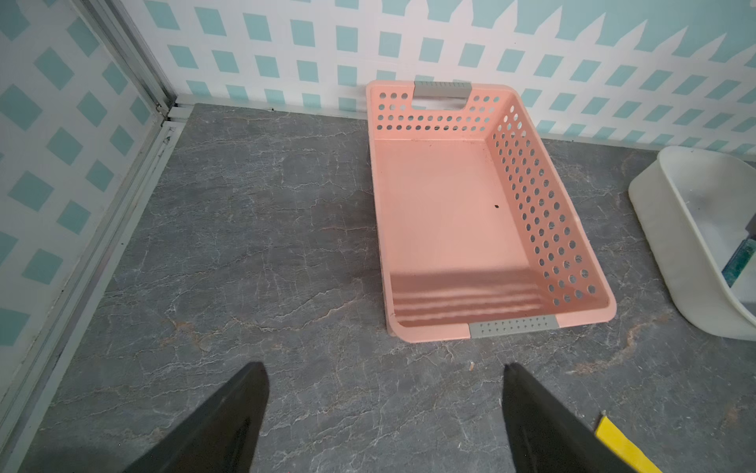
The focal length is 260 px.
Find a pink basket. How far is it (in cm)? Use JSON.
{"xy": [489, 265], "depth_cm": 33.2}
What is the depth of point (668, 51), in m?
0.38
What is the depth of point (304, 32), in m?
0.36
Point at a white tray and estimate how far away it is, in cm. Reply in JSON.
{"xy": [694, 192], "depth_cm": 41.2}
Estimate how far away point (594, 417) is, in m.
0.27
